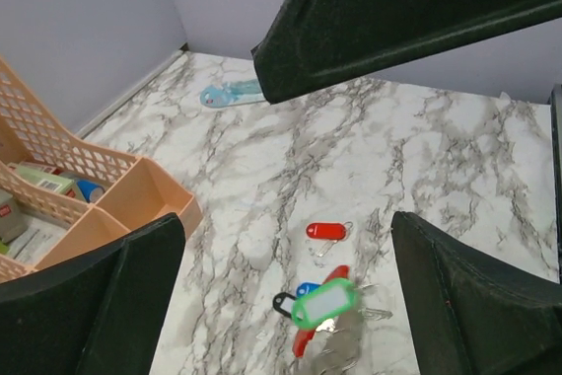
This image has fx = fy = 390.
end effector lateral offset to the red key at (323, 231):
3.0 cm to the right
